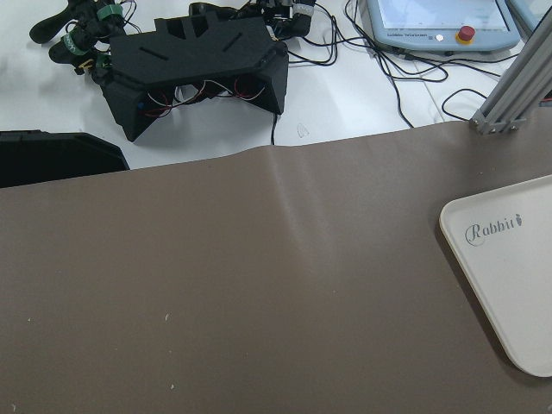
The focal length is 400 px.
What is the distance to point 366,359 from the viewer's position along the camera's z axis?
432 mm

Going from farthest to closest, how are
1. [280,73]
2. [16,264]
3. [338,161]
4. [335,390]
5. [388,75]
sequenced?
[388,75]
[280,73]
[338,161]
[16,264]
[335,390]

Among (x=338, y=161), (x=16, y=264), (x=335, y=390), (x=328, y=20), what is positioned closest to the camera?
(x=335, y=390)

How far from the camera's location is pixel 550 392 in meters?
0.425

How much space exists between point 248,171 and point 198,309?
0.626 feet

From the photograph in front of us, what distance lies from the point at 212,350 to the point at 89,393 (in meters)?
0.128

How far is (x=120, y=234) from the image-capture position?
484 mm

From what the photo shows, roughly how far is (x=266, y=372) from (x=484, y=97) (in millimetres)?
658

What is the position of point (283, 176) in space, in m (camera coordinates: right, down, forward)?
(0.009, -0.044, 0.534)

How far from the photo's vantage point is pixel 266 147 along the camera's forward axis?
1.805 ft

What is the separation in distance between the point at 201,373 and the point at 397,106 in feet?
1.887

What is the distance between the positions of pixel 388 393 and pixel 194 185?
0.331 meters

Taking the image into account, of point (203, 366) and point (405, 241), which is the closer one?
point (203, 366)

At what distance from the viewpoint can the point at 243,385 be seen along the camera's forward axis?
41.3 cm

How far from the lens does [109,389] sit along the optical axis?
0.405 metres

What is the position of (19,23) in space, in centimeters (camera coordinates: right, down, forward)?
(-51.0, -36.9, 79.1)

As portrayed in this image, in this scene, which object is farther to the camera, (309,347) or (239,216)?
(239,216)

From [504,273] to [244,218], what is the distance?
1.063ft

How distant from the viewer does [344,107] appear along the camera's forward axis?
0.737m

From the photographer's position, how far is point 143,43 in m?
0.606

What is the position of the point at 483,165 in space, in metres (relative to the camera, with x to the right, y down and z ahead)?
(0.289, -0.061, 0.559)

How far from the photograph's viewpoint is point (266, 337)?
17.20 inches

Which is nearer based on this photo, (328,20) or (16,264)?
(16,264)
